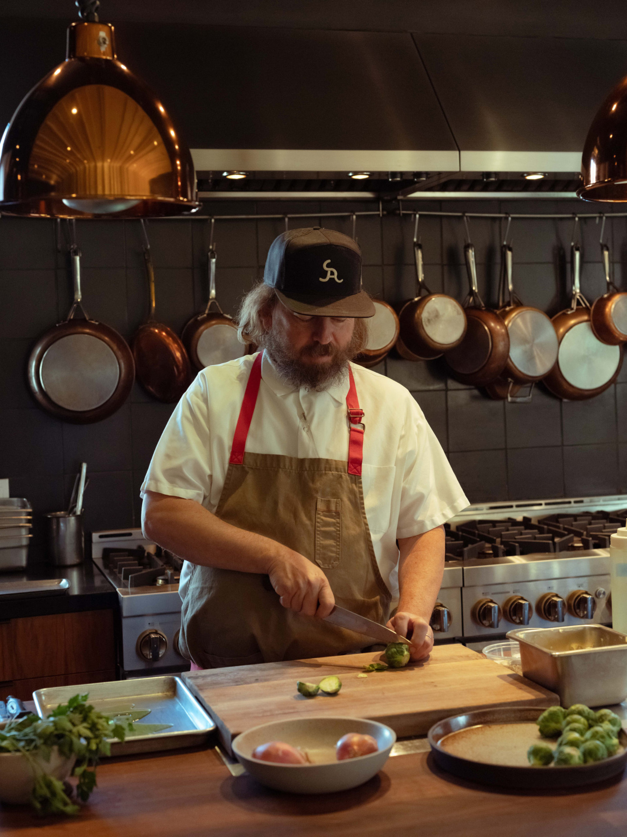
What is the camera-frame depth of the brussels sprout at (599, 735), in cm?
108.9
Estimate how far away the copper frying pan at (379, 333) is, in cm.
301.6
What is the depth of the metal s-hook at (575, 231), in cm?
335.5
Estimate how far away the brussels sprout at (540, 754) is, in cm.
107.4
